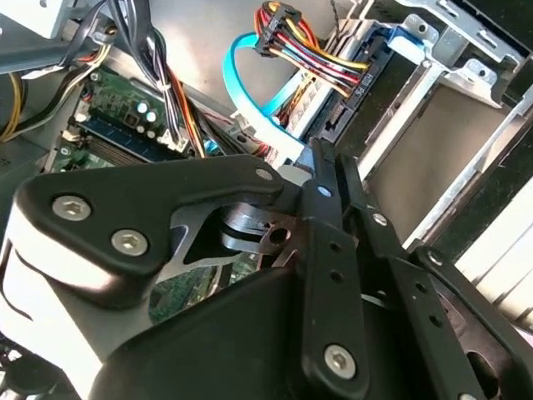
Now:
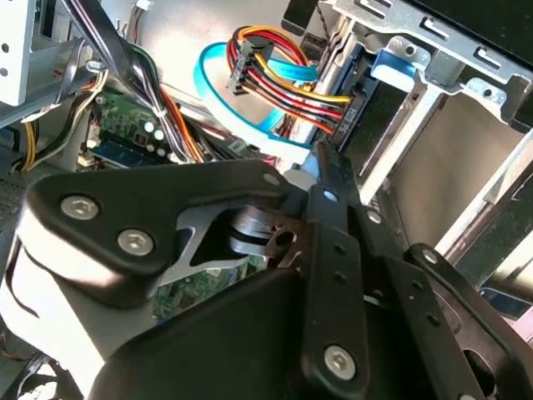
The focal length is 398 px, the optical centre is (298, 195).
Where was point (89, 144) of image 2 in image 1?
[78, 118]
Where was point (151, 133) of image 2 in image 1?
[144, 115]
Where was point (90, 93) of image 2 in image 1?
[87, 68]
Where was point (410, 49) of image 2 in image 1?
[422, 27]
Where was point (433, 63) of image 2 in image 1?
[440, 41]
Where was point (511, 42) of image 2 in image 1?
[508, 24]
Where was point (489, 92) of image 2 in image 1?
[483, 73]
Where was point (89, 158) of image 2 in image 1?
[75, 134]
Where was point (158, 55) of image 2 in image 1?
hidden
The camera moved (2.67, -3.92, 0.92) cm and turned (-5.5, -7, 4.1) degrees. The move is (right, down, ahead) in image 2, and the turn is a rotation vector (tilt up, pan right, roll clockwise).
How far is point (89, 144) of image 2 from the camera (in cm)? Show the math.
Match in image 1: (78, 118)
Lens distortion: small
Corrected for the turn = (78, 118) rotated by (5.5, 7, -4.1) degrees = (128, 97)
Parallax in y = 97 - 144 = -47 px
Pixels from centre = 97 - 195 = -98 px
Depth = (focal length · move down - pixels from centre · move ahead) / parallax = (398 · (-3.92) - (-98) · 0.92) / (-47) = (-1560.16 - (-90.16)) / (-47) = -1470 / (-47) = 31.3 cm
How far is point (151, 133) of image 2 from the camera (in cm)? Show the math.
Match in image 1: (144, 115)
Lens distortion: small
Corrected for the turn = (144, 115) rotated by (5.5, 7, -4.1) degrees = (188, 88)
Parallax in y = 88 - 133 = -45 px
Pixels from centre = 88 - 195 = -107 px
Depth = (focal length · move down - pixels from centre · move ahead) / parallax = (398 · (-3.92) - (-107) · 0.92) / (-45) = (-1560.16 - (-98.44)) / (-45) = -1461.72 / (-45) = 32.5 cm
